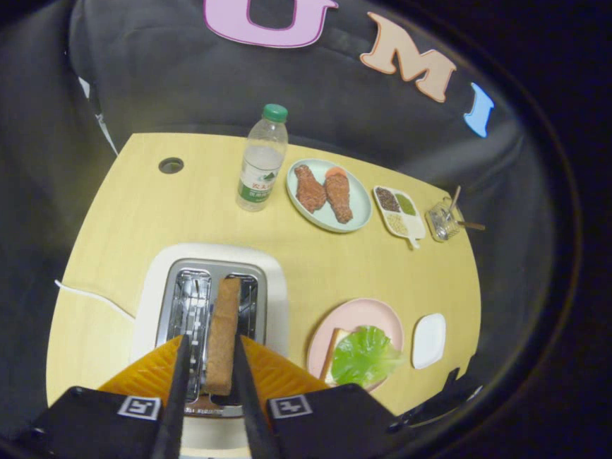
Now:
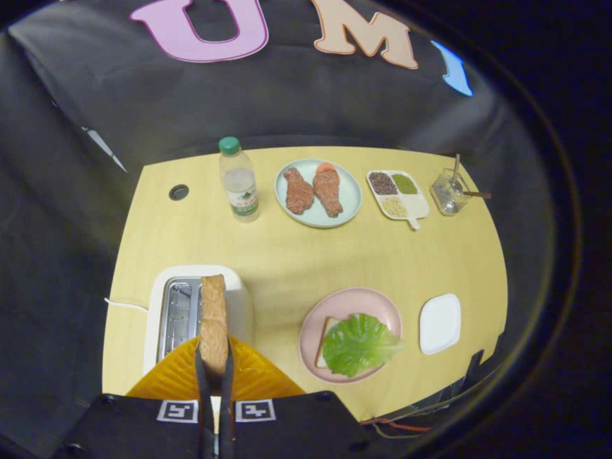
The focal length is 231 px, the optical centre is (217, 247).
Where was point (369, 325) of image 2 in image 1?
[376, 338]
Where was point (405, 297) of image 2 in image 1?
[402, 312]
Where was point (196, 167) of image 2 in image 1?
[195, 144]
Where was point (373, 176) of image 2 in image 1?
[379, 191]
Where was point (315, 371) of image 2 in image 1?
hidden
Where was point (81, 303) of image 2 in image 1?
[24, 284]
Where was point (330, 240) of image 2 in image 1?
[338, 245]
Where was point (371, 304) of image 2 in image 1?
[378, 316]
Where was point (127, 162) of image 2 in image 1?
[114, 125]
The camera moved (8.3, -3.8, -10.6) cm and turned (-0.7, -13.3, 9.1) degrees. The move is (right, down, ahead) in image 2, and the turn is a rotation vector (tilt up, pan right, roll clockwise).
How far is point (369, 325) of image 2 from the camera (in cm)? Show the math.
In image 1: (376, 338)
Lens distortion: too large to triangulate
Depth by eye ≈ 33.2 cm
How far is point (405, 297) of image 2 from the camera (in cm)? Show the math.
In image 1: (402, 312)
Lens distortion: too large to triangulate
Depth by eye ≈ 35.4 cm
